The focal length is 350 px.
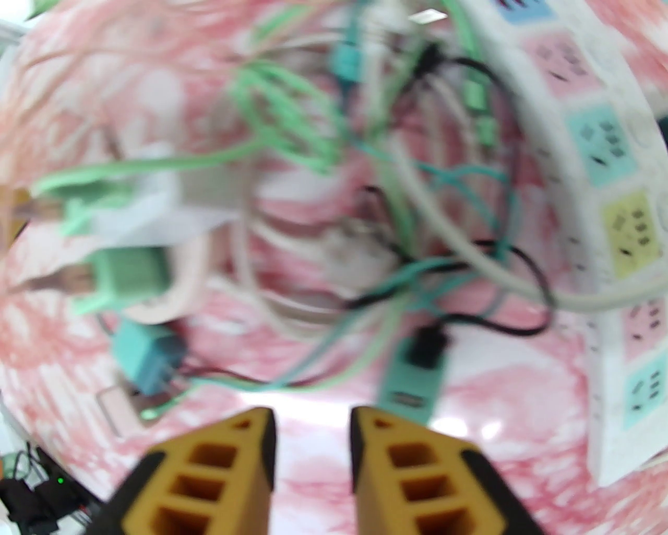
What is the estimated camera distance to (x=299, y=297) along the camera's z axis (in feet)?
0.604

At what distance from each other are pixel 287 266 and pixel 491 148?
0.122 meters

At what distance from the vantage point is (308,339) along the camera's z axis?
0.182 metres

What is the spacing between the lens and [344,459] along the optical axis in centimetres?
17.9

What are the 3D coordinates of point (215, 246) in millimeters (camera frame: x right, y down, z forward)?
(-50, -4, 175)

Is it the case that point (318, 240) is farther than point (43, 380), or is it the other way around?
point (43, 380)

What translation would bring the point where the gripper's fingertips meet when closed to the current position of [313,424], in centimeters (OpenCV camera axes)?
(-0.2, 4.9, 9.5)

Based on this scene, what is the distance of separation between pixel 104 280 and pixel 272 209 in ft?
0.315

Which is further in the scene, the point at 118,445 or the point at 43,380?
the point at 43,380

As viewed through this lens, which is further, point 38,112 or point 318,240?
point 38,112

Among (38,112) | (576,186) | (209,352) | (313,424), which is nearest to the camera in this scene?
(576,186)

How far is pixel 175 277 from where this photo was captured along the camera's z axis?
0.173m

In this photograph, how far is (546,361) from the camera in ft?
0.466

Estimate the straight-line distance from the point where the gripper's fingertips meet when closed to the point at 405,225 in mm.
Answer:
94

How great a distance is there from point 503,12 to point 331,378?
211 mm

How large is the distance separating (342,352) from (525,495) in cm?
15.9

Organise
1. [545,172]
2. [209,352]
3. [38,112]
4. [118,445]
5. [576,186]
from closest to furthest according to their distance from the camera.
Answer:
[576,186] < [545,172] < [209,352] < [118,445] < [38,112]

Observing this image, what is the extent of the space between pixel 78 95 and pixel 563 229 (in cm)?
40.4

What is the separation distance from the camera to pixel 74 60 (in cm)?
26.3

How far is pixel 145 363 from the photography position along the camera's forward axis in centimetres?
18.6

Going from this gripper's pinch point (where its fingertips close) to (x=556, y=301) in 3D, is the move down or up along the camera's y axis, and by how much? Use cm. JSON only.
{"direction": "up", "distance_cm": 3.2}

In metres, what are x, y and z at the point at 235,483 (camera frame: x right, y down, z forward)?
(-0.015, 0.043, 0.053)

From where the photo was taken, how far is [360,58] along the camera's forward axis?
142 mm

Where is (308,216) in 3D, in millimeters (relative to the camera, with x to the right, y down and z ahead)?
(-2, -20, 181)

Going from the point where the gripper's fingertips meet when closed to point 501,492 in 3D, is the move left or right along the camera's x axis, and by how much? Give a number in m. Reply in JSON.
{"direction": "right", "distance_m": 0.032}

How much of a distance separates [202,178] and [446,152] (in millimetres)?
114

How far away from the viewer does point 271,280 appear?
0.189 metres
